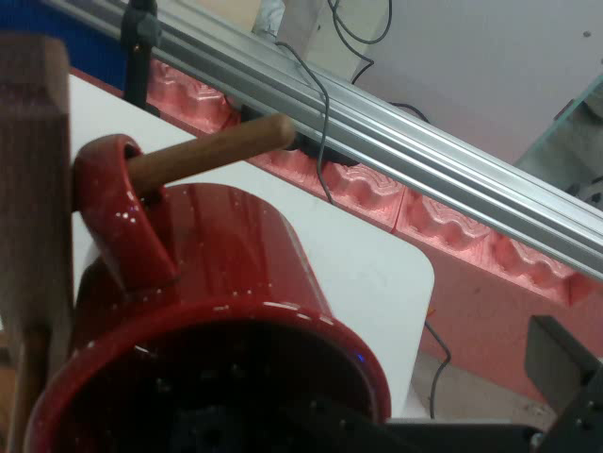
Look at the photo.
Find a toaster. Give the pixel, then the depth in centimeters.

I can't answer that: there isn't a toaster in the photo.

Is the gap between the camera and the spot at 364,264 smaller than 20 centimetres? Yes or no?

No.

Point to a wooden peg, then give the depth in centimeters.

212,152, 15.0 centimetres

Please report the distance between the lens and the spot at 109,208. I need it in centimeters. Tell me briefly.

That's 13.6 centimetres.

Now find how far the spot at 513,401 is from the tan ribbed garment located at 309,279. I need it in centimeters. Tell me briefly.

I don't see any tan ribbed garment in this image.

